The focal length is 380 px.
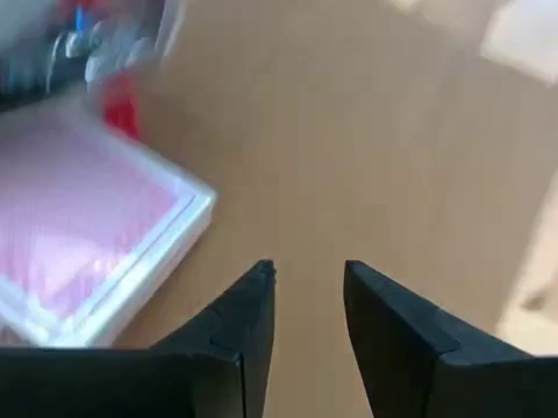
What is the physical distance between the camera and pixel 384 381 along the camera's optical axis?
0.073 m

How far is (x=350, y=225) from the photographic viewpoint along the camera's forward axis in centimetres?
16.9

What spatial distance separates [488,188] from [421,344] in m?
0.150

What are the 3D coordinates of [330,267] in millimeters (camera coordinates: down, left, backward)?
(25, -22, -162)

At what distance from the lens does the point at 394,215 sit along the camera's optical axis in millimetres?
173

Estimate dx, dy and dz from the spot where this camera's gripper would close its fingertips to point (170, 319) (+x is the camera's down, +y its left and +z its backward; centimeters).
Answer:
(2.4, 4.9, -3.9)

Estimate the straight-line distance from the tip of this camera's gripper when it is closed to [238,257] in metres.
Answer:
0.054

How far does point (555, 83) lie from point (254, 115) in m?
0.167

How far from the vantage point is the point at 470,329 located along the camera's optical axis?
0.222 ft

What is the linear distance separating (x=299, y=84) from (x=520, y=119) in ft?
0.385

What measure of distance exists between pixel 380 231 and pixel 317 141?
51 mm

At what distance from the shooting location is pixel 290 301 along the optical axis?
15.5 cm

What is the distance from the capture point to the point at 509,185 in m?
0.187

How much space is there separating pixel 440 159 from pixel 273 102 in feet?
0.279

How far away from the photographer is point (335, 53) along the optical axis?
0.640 ft

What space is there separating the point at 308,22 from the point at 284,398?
181mm

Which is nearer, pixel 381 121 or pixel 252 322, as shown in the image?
pixel 252 322

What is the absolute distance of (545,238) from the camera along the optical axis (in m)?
0.182

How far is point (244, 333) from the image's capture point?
65 millimetres

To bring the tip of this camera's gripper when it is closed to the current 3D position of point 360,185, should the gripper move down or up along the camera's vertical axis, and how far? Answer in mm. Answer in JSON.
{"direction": "up", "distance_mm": 31}

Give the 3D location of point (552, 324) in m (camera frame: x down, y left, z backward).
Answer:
(0.052, -0.122, -0.171)

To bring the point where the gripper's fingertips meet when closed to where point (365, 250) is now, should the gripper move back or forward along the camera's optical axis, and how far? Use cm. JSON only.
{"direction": "forward", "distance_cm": 5.7}

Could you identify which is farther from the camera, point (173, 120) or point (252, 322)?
point (173, 120)

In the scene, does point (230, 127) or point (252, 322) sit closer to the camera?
point (252, 322)

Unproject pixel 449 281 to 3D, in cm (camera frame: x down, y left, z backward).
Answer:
(3.2, -7.5, -16.8)
